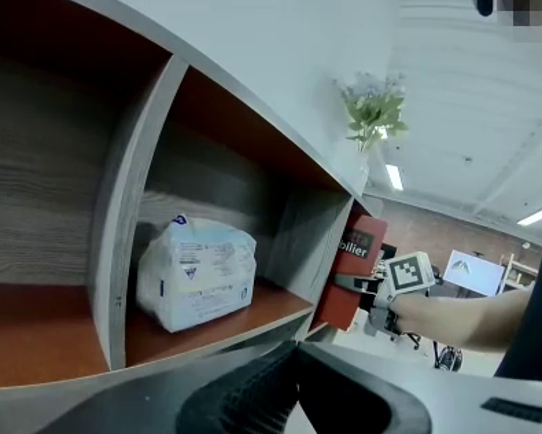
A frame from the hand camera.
Of the pair the surface at (221, 150) and the surface at (177, 96), the one farther out is the surface at (221, 150).
Of the pair the surface at (335, 188) and the surface at (211, 76), the one farther out is the surface at (335, 188).
Of the pair the surface at (319, 95) and the surface at (251, 239), the one farther out is the surface at (319, 95).
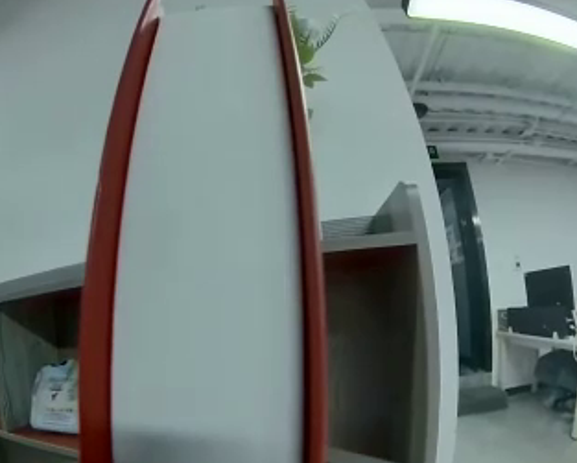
Of the pair the surface at (235, 323) and the surface at (50, 316), the one farther out is the surface at (50, 316).
Of the pair the surface at (412, 286) and the surface at (367, 229), the one farther out is the surface at (367, 229).
Of the pair the surface at (343, 246) and the surface at (445, 83), the one farther out is the surface at (445, 83).
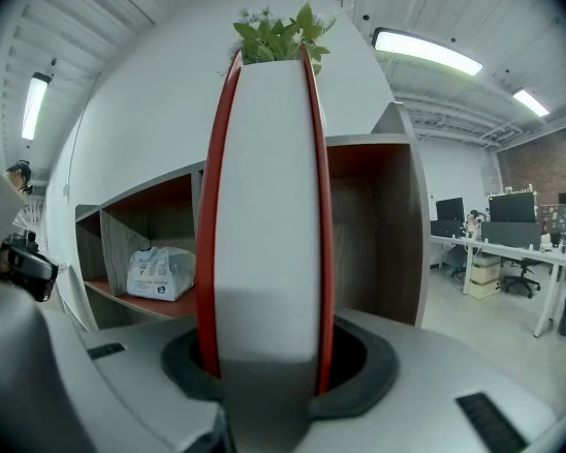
Of the pair the surface at (185, 230) and the surface at (356, 235), the one farther out is the surface at (185, 230).
Of the pair the surface at (295, 260) and the surface at (380, 257), the one farther out is the surface at (380, 257).
Of the pair the surface at (168, 314) and the surface at (190, 305), the one farther out is the surface at (190, 305).
